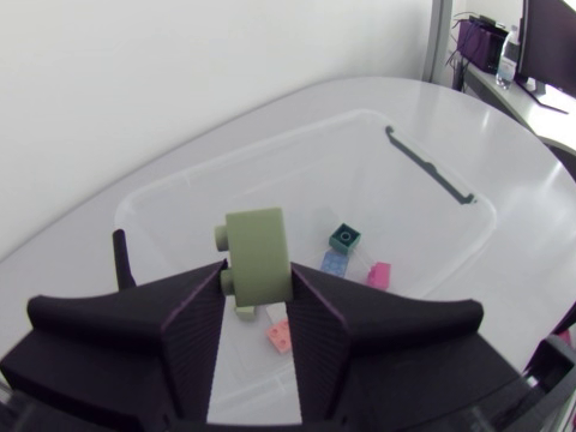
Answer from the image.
Depth of the held brick seen at 257,255 from the viewer? Answer: about 92 mm
Camera-to-pixel 132,195 range? Answer: about 206 mm
How far from the camera would you say pixel 55,55 is? Answer: about 257 mm
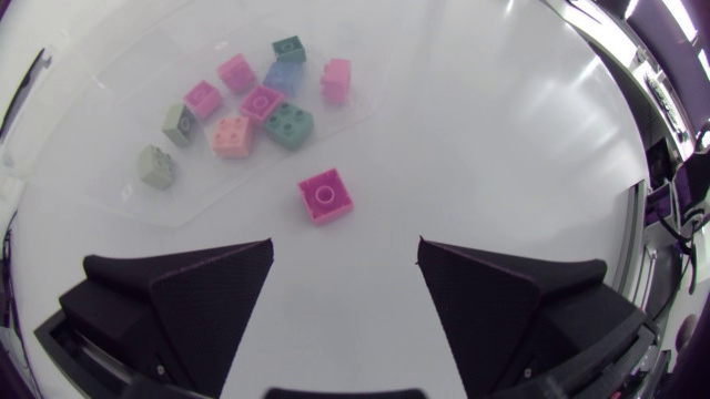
Depth of the reddish-pink square duplo brick seen at 327,196 from the viewer? Answer: about 186 mm
Camera-to-pixel 505,333 range? Answer: about 46 mm
How far from the camera would you say the pastel duplo bricks seen at 291,124 is? Answer: about 201 mm
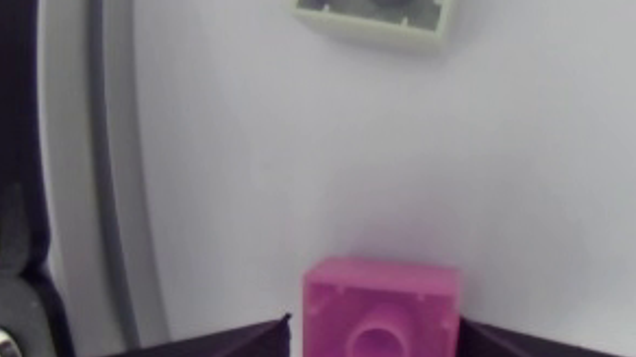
Depth of pixel 499,303 from the viewer? Answer: about 109 mm
Camera-to-pink brick seen at 382,340 range? Answer: about 111 mm
How far from the camera would you say pixel 491,181 is? Answer: about 109 mm
